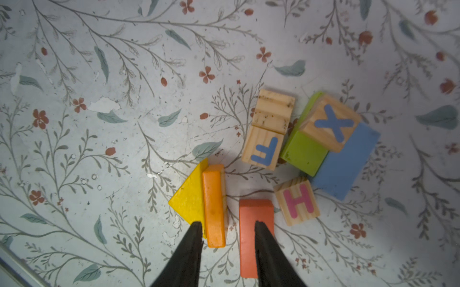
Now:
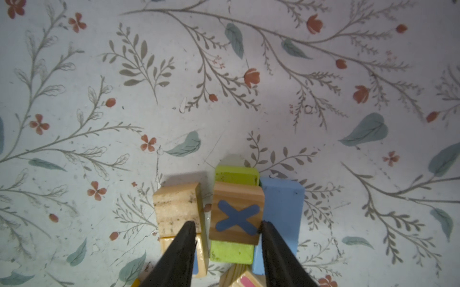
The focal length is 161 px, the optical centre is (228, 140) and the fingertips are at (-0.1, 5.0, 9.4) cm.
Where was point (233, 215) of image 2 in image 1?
[331, 120]
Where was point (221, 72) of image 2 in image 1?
[343, 24]
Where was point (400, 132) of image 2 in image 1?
out of view
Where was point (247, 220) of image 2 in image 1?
[340, 129]
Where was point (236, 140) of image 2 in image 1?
[333, 81]
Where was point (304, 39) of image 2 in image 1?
[418, 25]
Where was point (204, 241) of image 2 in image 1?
[284, 142]
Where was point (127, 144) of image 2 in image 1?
[247, 49]
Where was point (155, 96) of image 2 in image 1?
[285, 21]
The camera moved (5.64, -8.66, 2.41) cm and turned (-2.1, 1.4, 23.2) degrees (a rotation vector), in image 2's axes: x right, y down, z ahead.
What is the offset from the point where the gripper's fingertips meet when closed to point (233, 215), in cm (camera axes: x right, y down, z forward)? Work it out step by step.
In image 1: (331, 120)
Lens distortion: small
With the camera's turn undone = (331, 120) rotated by (2.1, -1.4, -23.2) degrees = (309, 76)
Shift in y = 76 - 215 = -139 px
Pixels from centre = 76 - 140 = -64 px
Depth = (focal length * move down - pixels from centre * move ahead) / shift = (161 * (-8.66) - (-64) * 2.41) / (-139) = (-1394.26 - (-154.24)) / (-139) = -1240.02 / (-139) = 8.9 cm
Right of the camera ≈ 0.3 cm
Down from the camera ≈ 3.9 cm
Offset = (right, down, depth) - fingertips = (0.3, 3.9, 8.9) - (-0.1, 5.0, 9.4) = (0.4, -1.1, -0.5) cm
Between the fingers? maybe
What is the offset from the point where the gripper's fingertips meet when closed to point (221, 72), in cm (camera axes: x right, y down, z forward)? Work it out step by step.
In image 1: (343, 24)
Lens distortion: small
With the camera's turn undone = (343, 24) rotated by (2.1, -1.4, -23.2) degrees = (284, -20)
Shift in y = -20 - 72 = -92 px
Pixels from centre = -20 - 140 = -160 px
Depth = (focal length * move down - pixels from centre * move ahead) / shift = (161 * (-8.66) - (-160) * 2.41) / (-92) = (-1394.26 - (-385.6)) / (-92) = -1008.66 / (-92) = 11.0 cm
Right of the camera ≈ -0.5 cm
Down from the camera ≈ -4.3 cm
Offset = (right, down, depth) - fingertips = (-0.5, -4.3, 11.0) - (-0.1, 5.0, 9.4) = (-0.4, -9.3, 1.6) cm
Between the fingers? no
